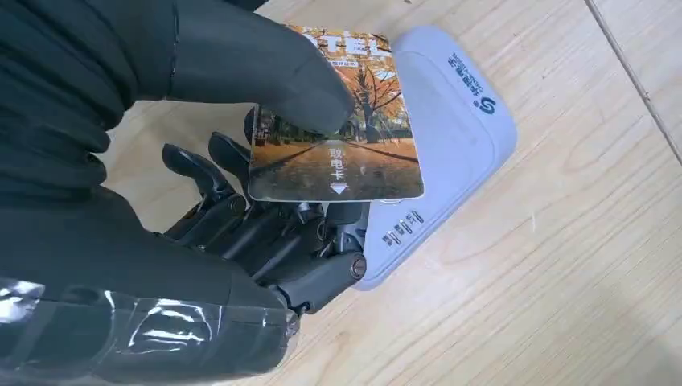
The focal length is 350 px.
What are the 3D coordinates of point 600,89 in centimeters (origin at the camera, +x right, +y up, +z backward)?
(16.2, 6.7, -21.6)

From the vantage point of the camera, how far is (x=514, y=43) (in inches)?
8.03

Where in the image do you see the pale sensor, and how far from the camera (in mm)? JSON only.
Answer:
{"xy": [458, 137], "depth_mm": 179}

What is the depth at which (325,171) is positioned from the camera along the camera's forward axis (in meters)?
0.115

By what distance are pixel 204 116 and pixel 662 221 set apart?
30.0 centimetres

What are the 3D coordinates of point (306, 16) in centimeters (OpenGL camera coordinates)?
(-1.9, 9.7, -18.7)

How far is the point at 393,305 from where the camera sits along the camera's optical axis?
20.1 centimetres

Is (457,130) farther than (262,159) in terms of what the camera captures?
Yes

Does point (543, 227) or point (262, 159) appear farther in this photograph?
point (543, 227)

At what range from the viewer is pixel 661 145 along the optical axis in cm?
22.8

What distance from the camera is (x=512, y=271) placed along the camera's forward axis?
8.49 inches

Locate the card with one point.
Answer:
(338, 153)

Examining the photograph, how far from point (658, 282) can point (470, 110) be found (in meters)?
0.192

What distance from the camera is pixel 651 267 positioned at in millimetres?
235

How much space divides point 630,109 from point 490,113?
11.5 centimetres

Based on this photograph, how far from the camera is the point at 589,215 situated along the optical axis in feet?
0.732

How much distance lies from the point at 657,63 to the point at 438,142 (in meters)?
0.167

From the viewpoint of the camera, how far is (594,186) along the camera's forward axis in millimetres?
222
